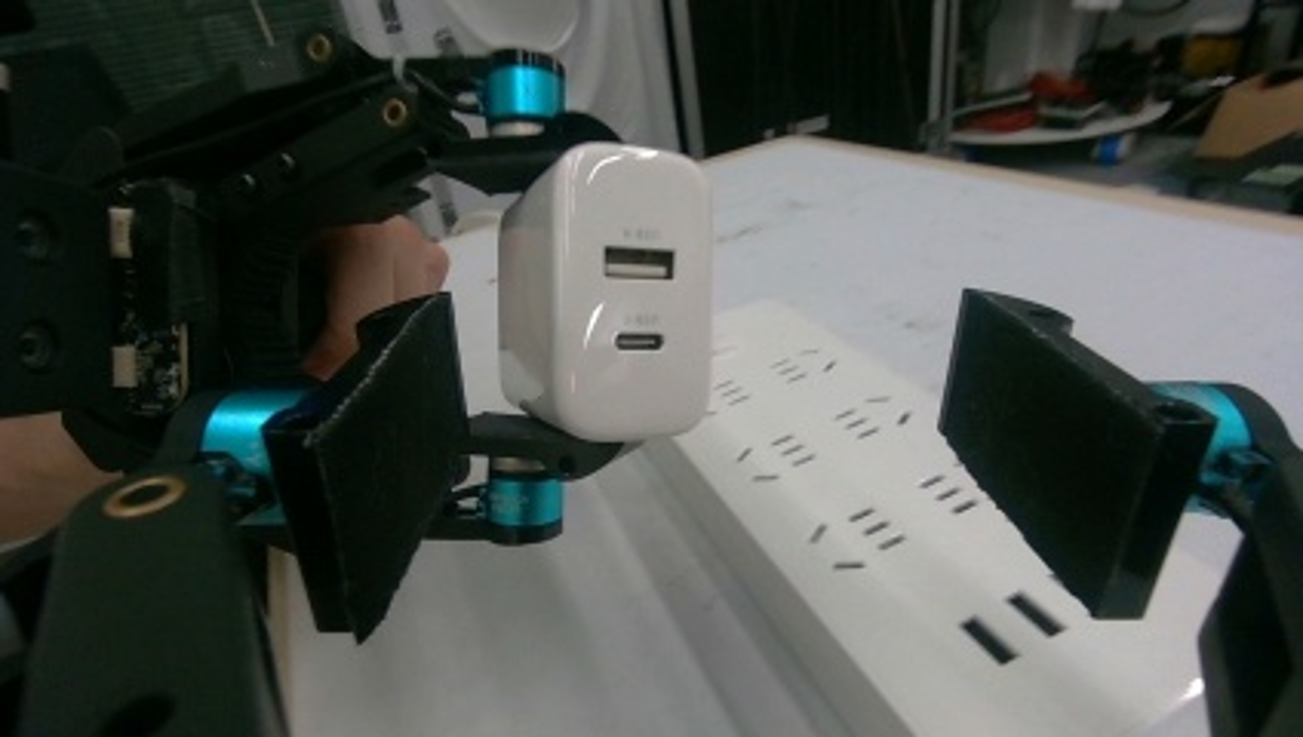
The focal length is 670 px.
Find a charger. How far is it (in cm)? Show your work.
Position in the image: (610, 237)
Endpoints: (605, 145), (605, 440)
Size in pixels = 440 − 145 = 295 px
Actual size ≈ 4.6 cm
Depth = focal length × actual size ÷ size in pixels = 670 × 4.6 ÷ 295 = 10.4 cm
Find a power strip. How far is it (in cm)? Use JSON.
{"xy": [941, 640], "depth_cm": 15.1}
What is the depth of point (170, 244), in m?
0.13
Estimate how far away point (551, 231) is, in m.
0.10
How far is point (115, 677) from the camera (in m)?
0.04
